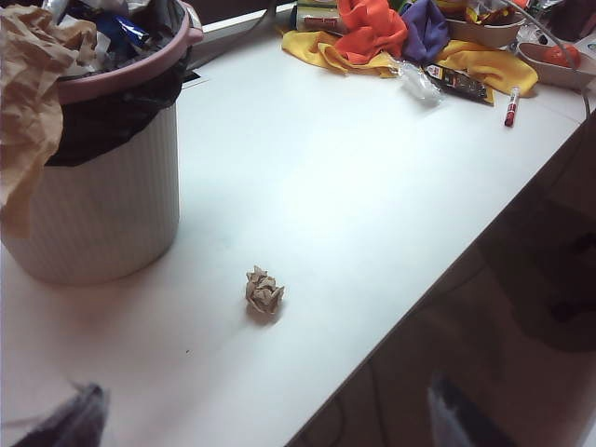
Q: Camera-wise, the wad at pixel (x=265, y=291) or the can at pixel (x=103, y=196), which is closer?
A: the can
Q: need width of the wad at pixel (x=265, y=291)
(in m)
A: 0.047 meters
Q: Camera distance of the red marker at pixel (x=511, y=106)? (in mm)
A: 852 millimeters
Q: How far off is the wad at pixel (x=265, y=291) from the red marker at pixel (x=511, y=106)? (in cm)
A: 67.3 centimeters
